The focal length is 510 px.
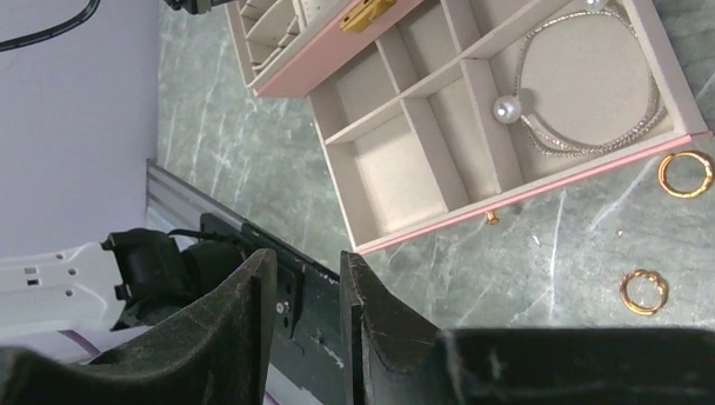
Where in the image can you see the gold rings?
[687,172]

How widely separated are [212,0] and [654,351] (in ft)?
0.794

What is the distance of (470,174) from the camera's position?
1.044 ft

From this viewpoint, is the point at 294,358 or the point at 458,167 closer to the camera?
the point at 458,167

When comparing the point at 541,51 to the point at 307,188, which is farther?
the point at 307,188

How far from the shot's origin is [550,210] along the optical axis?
28.9 centimetres

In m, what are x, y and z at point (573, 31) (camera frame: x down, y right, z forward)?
(-0.086, 0.108, 0.263)

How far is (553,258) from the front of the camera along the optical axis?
0.953 feet

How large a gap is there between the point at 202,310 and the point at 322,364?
0.375 meters

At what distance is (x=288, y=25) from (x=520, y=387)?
0.338 metres

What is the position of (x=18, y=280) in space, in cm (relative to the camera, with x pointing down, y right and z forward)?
(5.9, -25.7, 36.8)

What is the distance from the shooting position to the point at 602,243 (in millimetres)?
270

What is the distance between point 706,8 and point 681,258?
111mm

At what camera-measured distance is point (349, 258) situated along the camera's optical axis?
138mm

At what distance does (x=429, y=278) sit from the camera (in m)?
0.359

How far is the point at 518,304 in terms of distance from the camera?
0.310 meters

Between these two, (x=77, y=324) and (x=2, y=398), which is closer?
(x=2, y=398)

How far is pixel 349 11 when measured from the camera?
0.283 meters
